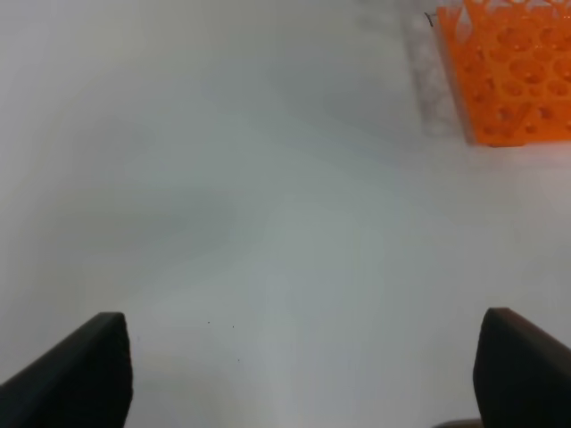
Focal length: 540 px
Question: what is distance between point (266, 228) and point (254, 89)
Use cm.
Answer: 13.5 centimeters

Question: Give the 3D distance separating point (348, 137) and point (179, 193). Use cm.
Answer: 14.2 centimeters

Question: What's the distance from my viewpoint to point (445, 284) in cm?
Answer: 37.1 centimeters

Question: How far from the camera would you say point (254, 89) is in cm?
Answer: 46.0 centimeters

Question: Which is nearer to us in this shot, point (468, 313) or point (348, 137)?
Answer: point (468, 313)

